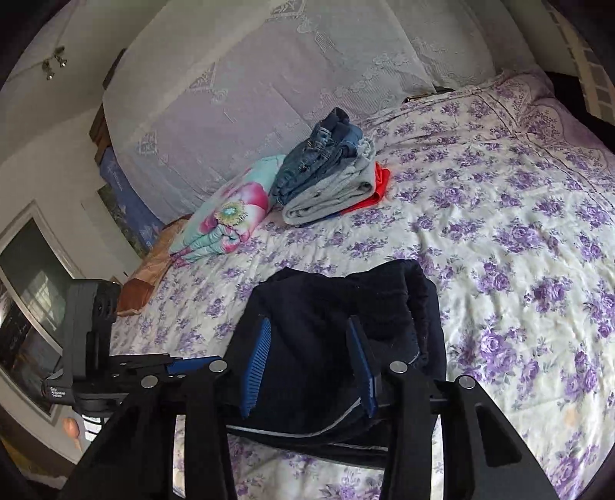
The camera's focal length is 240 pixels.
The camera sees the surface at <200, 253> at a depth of 27.9 inches.
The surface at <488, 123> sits 15.2 inches from the camera.
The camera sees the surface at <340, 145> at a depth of 15.9 inches.
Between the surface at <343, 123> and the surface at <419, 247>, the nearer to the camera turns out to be the surface at <419, 247>.
